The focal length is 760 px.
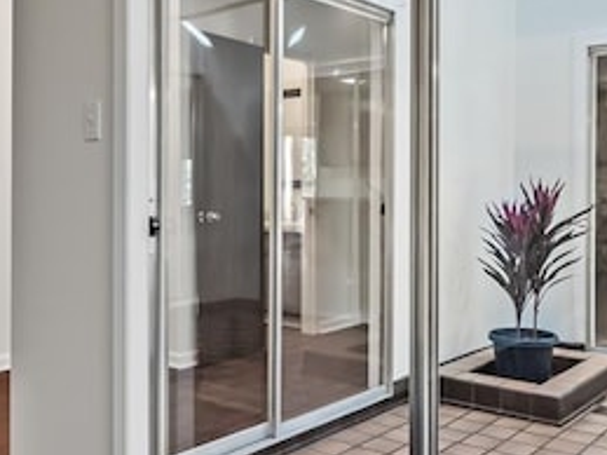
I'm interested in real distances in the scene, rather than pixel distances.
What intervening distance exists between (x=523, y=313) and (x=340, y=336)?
37.6 inches

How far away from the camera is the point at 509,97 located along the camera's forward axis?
12.0 feet

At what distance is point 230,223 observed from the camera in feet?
10.1

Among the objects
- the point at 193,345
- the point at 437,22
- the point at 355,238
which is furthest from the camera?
the point at 355,238

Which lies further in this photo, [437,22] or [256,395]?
[256,395]

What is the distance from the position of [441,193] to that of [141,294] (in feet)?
3.05

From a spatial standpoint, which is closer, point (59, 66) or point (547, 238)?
point (59, 66)

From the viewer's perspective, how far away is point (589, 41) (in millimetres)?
4074

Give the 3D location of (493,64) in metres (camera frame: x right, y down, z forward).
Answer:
(0.88, -0.76, 3.48)

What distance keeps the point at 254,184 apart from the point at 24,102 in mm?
1037

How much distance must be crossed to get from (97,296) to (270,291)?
1.13 m

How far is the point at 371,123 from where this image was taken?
133 inches

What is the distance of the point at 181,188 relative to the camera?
262 centimetres

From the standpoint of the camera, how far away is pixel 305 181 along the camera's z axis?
3419mm

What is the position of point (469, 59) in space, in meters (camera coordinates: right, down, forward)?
(0.66, -0.67, 2.97)

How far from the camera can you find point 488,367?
3.39 m

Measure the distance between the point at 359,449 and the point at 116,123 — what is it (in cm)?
156

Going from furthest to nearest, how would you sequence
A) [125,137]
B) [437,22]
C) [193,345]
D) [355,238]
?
[355,238] > [193,345] > [125,137] > [437,22]

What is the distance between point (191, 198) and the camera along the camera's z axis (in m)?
2.74

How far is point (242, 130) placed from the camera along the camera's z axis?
311 centimetres

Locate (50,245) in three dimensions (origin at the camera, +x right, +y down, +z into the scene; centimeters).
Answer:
(-80, 5, 243)

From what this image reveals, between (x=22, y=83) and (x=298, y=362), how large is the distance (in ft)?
5.46
